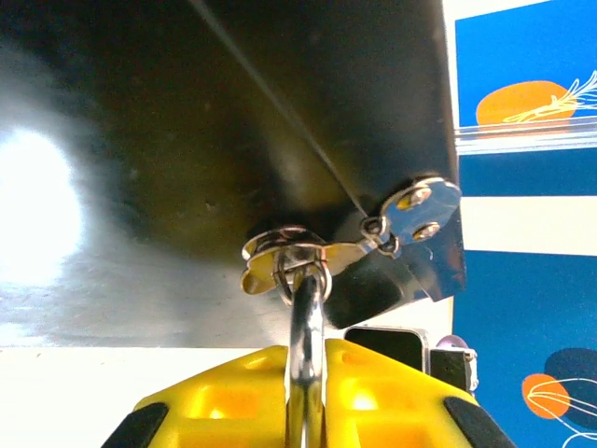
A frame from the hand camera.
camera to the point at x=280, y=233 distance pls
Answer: 8.4 cm
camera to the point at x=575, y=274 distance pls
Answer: 59.6 cm
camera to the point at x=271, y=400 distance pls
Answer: 6.7 cm
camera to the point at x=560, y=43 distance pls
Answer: 53.8 cm
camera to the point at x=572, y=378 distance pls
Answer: 54.3 cm
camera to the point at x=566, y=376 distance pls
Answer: 54.6 cm
